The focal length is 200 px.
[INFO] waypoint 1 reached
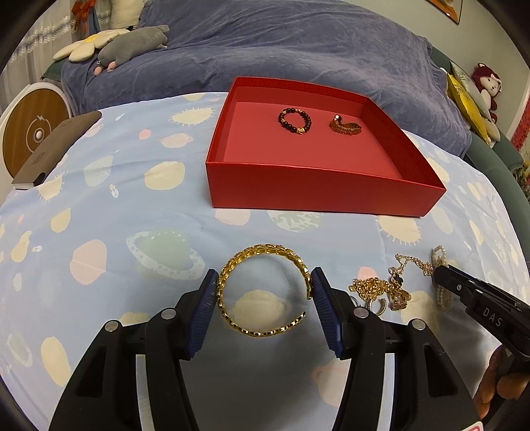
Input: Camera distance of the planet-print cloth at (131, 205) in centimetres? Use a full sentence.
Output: From the viewpoint of this photo, the planet-print cloth at (131, 205) is 16.4 centimetres away.
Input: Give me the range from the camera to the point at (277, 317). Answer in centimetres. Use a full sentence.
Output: The z-distance from the camera to the point at (277, 317) is 12.8 centimetres.
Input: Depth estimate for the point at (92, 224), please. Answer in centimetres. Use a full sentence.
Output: The point at (92, 224) is at a depth of 14.6 centimetres.
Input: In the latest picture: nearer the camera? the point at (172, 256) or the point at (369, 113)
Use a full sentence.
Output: Measured from the camera, the closer of the point at (172, 256) and the point at (369, 113) is the point at (172, 256).
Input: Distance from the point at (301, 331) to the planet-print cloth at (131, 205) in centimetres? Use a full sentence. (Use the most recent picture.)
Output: The point at (301, 331) lies at a distance from the planet-print cloth at (131, 205) of about 18.0 centimetres.
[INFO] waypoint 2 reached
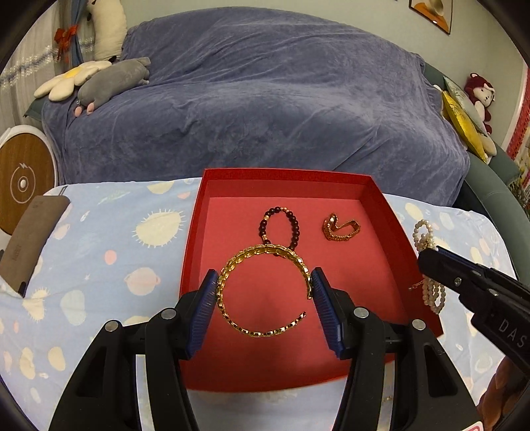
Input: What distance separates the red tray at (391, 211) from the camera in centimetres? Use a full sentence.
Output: Along the camera's viewing axis, the red tray at (391, 211) is 23.1 centimetres out.
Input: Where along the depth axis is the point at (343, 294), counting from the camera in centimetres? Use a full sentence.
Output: By my estimate, the point at (343, 294) is 9.0 centimetres from the camera.
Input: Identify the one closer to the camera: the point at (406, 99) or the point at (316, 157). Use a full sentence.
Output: From the camera's viewpoint, the closer of the point at (406, 99) and the point at (316, 157) is the point at (316, 157).
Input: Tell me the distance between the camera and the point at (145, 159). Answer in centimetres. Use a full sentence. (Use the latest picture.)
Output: The point at (145, 159) is at a depth of 67.6 centimetres.
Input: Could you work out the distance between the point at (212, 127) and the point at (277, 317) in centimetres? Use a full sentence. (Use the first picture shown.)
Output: Taking depth into account, the point at (212, 127) and the point at (277, 317) are 24.3 centimetres apart.
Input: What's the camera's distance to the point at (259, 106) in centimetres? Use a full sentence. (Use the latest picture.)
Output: The depth of the point at (259, 106) is 61.1 centimetres.
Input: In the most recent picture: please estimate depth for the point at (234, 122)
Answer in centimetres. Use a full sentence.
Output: The point at (234, 122) appears at a camera distance of 62.4 centimetres.
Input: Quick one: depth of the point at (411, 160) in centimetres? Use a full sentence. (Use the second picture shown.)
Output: From the lens, the point at (411, 160) is about 68.6 centimetres away.
